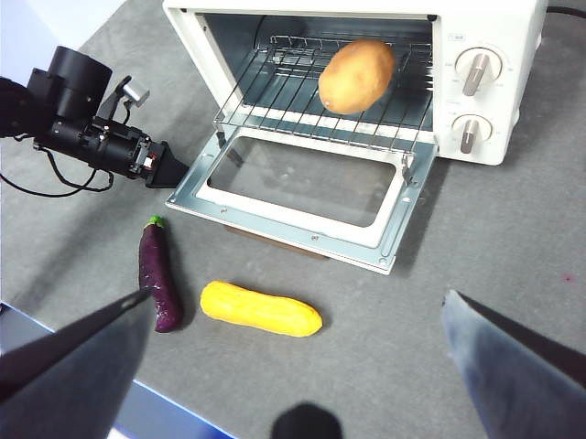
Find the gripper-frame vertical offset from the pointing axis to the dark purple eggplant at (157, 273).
6.1 inches down
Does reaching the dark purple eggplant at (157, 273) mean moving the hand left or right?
left
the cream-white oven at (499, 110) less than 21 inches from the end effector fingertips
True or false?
true
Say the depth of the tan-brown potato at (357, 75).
16.1 inches
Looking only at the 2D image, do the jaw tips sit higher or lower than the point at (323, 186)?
lower
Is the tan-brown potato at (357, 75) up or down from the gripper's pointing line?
up
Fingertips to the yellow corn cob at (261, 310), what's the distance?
11.4 inches
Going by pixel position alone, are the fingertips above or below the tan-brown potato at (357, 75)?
below
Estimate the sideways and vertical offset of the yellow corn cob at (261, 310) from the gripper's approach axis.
1.5 inches left; 6.4 inches down
